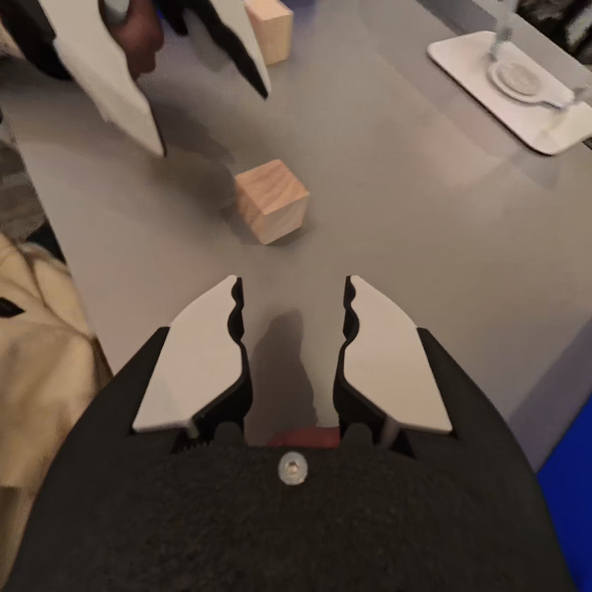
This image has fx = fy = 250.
The distance between the lens and the surface at <349, 346> is 3.3 inches.
The vector from the surface at <550, 42> to the surface at <70, 174> has a length of 28.4 inches.
Taking depth into account, the surface at <380, 313> and the surface at <286, 437> are 4.3 inches apart.
Between the surface at <70, 174> and the surface at <550, 42>, the nearer to the camera turns out to be the surface at <70, 174>.
Between the surface at <286, 437> and the surface at <380, 313>, the one more in the foreground is the surface at <380, 313>.
Straight-line distance, the surface at <61, 397> to the surface at <33, 326>: 2.4 inches.
